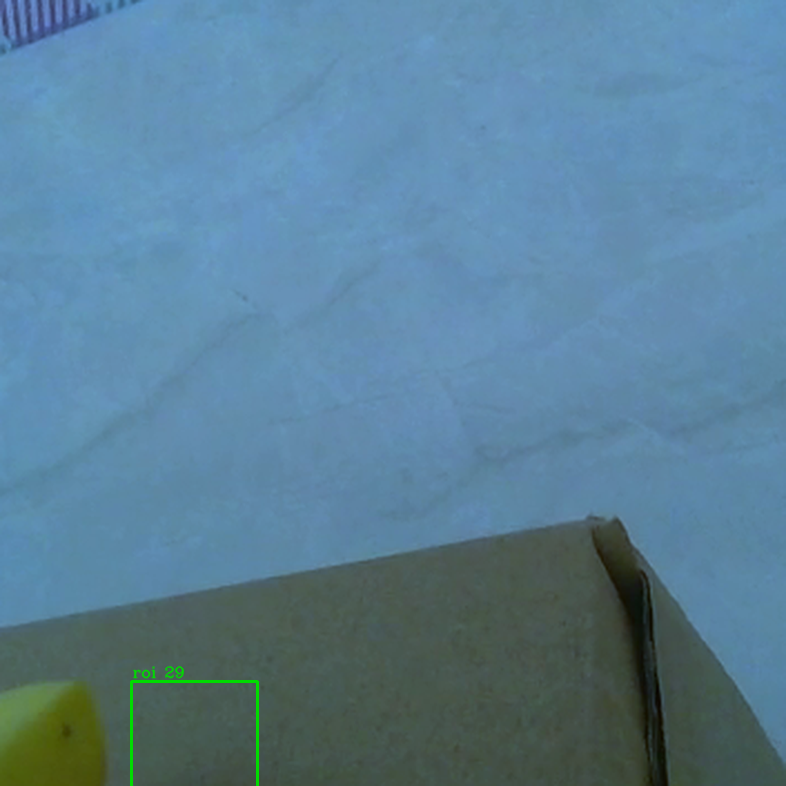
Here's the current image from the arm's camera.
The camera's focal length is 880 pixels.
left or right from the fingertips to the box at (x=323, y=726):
Left.
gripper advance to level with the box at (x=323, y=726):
8 mm.
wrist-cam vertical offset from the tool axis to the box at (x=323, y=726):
Down by 9 mm.
